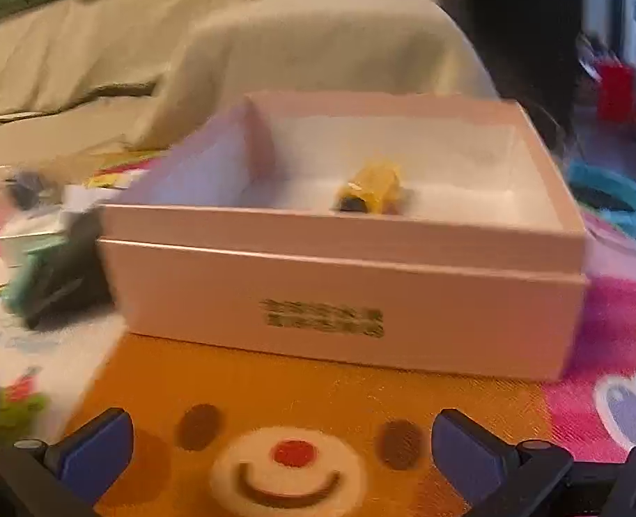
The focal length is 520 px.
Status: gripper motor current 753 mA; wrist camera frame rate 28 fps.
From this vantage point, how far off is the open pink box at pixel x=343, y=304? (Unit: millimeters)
about 202 mm
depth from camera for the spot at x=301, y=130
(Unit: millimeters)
about 374 mm
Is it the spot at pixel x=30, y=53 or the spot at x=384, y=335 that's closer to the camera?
the spot at x=384, y=335
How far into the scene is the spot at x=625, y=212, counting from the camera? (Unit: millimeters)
about 1331 mm
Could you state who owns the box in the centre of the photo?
I cannot tell from the photo who owns the box.
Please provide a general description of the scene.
An open pink box with a small yellow item inside rests on a colourful surface featuring a smiling cartoon face. Various items lie to the left, and a beige fabric-covered form stands behind the box. Two gripper fingers are visible in the foreground.
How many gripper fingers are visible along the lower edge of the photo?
Two gripper fingers are visible along the lower edge.
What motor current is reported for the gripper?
The reported gripper motor current is 753 mA.
